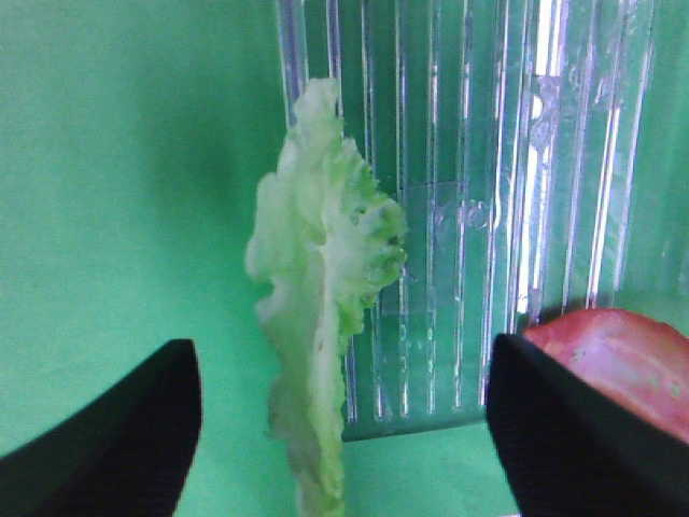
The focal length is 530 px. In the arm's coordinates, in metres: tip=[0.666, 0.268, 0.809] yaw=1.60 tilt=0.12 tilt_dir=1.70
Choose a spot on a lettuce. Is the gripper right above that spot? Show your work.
Lettuce: pixel (303, 250)
Going straight down, the gripper lands at: (312, 249)
Error right in the picture ≈ -0.009 m
Error up in the picture ≈ 0.033 m
Picture right, in the arm's axes = (cos(yaw), sin(yaw)) = (cos(1.60), sin(1.60)) = (-0.029, 1.000)
Picture up, in the arm's axes = (-sin(yaw), cos(yaw)) = (-1.000, -0.029)
Move = error right × picture right + error up × picture up = -0.009 × (-0.029, 1.000) + 0.033 × (-1.000, -0.029) = (-0.033, -0.010) m
Goal = tip + move = (0.666, 0.268) + (-0.033, -0.010) = (0.633, 0.258) m
Length of the move = √((-0.033)² + (-0.010)²) = 0.034 m
Lined up (within 0.02 m)? 0.034 ≥ 0.02, so no
